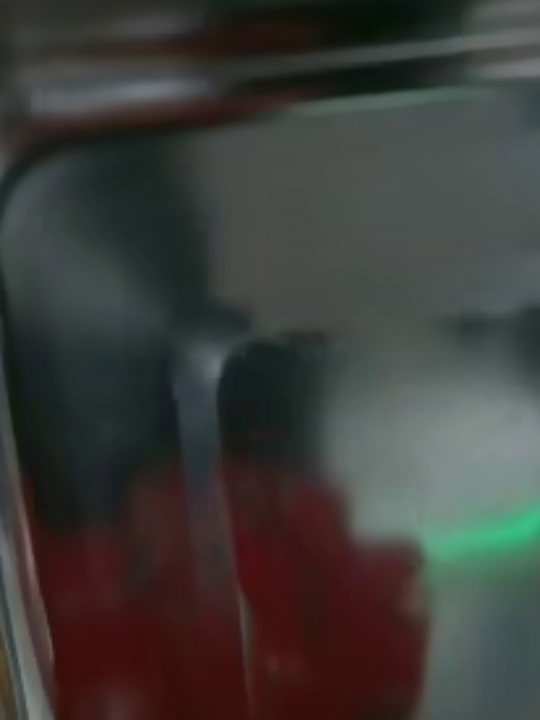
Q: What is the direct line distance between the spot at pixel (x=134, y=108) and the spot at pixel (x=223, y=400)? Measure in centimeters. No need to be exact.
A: Close to 4 centimeters.
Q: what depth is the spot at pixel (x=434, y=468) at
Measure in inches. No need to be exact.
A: 6 inches or so.
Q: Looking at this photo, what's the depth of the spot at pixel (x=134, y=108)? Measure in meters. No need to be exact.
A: Approximately 0.14 meters.
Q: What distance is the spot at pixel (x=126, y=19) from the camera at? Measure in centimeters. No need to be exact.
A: The camera is 12 centimeters from the spot at pixel (x=126, y=19).
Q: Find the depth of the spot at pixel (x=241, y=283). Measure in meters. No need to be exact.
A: 0.14 meters or so.
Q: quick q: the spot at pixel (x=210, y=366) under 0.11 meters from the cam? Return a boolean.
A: false
